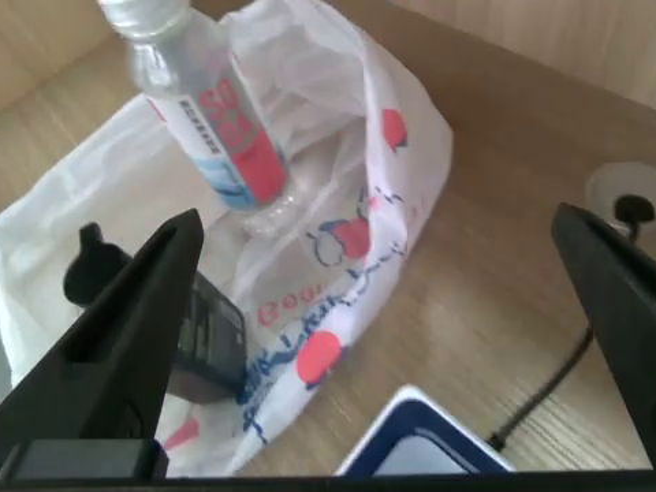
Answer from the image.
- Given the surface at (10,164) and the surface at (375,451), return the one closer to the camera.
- the surface at (375,451)
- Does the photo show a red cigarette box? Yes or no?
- no
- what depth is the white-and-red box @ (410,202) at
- I'd need a view that shows the white-and-red box, and this one doesn't.
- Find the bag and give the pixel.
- (369,260)
